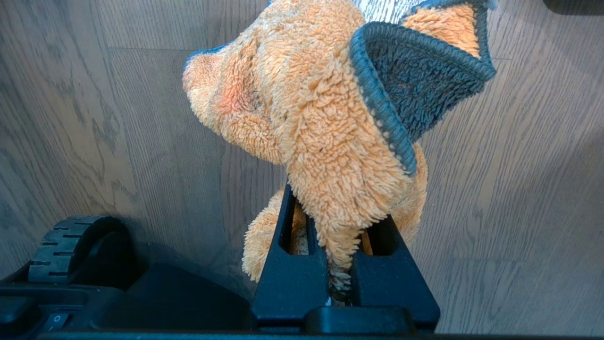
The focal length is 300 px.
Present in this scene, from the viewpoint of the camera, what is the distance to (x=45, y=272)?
368mm

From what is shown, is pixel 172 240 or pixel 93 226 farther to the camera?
pixel 172 240

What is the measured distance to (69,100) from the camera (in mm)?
408

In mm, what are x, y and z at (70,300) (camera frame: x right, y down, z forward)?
(-263, 145, 342)

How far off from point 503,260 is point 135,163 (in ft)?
1.902

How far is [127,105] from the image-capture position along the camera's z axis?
0.407 m

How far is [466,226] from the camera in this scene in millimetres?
443

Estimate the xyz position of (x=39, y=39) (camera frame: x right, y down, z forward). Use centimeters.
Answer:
(-32.9, -16.8, 37.6)

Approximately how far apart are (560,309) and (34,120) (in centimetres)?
86.8

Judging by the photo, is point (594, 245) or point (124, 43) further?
point (594, 245)

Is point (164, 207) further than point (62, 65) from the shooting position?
Yes

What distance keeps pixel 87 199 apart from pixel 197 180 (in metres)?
0.188

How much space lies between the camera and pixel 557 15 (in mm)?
327

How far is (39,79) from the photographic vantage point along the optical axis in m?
0.398

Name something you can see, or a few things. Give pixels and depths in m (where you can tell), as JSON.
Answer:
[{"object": "cloth", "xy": [321, 118]}, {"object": "floor", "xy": [94, 118], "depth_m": 0.417}]

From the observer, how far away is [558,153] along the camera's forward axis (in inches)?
15.33

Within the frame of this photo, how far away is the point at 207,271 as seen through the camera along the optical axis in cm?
52.4

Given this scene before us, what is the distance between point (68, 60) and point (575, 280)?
805 millimetres
